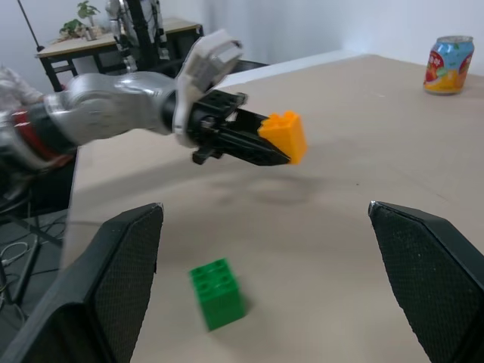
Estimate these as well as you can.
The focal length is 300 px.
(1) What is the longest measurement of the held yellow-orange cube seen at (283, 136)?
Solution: Approximately 47 millimeters
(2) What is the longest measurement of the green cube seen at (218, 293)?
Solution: Approximately 44 millimeters
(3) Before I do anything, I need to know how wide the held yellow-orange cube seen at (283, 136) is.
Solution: Approximately 33 millimeters
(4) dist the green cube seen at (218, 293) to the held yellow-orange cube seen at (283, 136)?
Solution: Approximately 139 millimeters
